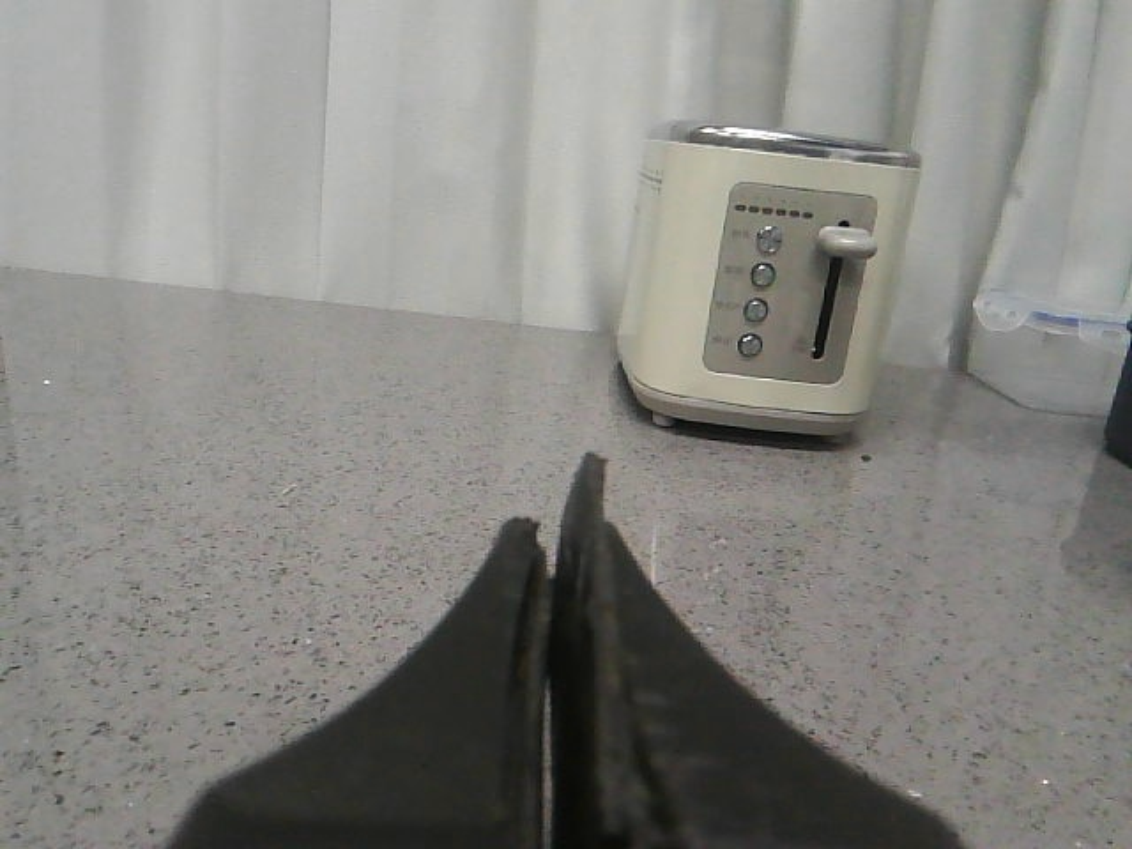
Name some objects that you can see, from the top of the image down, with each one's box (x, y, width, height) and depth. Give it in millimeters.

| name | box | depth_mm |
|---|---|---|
| cream toaster | [617, 122, 303, 313] | 490 |
| clear plastic container | [968, 290, 160, 126] | 666 |
| black object | [550, 455, 410, 394] | 68 |
| black object | [172, 520, 376, 329] | 65 |

